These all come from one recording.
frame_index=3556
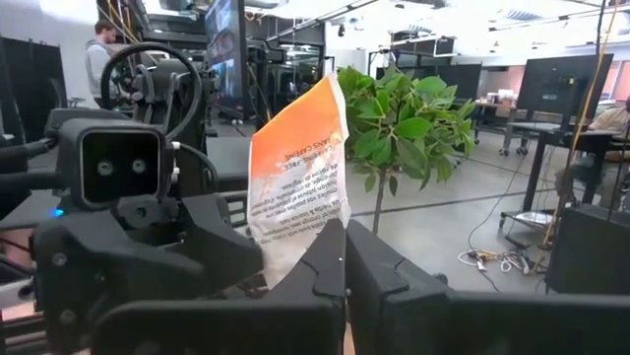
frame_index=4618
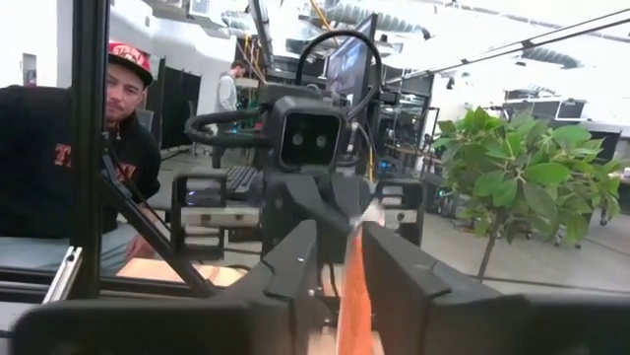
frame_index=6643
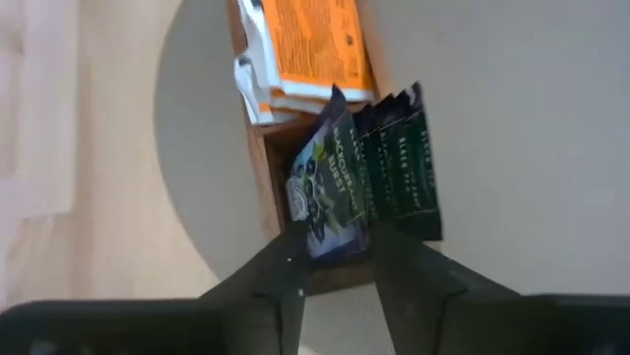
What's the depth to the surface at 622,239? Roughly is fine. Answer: Estimated at 180 millimeters.
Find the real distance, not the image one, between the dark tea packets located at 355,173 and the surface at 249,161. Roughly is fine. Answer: About 106 millimeters, straight-line.
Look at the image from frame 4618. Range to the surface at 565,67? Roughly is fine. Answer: About 4486 millimeters from the camera.
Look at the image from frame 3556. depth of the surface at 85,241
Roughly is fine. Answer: The surface at 85,241 sits about 136 millimeters away.
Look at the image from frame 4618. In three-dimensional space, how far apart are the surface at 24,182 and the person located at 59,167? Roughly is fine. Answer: Around 109 millimeters, point to point.
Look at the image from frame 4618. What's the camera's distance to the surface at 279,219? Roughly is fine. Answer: The surface at 279,219 sits about 197 millimeters away.
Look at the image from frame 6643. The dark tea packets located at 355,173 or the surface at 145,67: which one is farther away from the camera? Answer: It's the surface at 145,67.
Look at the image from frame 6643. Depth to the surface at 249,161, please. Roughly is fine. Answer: It's about 212 millimeters away.
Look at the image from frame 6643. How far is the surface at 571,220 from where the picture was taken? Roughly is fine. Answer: The surface at 571,220 sits about 185 millimeters away.
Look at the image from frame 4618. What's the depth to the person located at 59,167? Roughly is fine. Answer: The camera is 1015 millimeters from the person located at 59,167.
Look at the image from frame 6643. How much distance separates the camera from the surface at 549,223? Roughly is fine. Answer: I'd say 186 millimeters.
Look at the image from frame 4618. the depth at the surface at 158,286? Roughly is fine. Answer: Looks like 594 millimeters.
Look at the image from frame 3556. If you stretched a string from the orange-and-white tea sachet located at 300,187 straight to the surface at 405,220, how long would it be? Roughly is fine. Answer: Around 3172 millimeters.
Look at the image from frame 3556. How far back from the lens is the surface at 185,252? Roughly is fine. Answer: Looks like 183 millimeters.
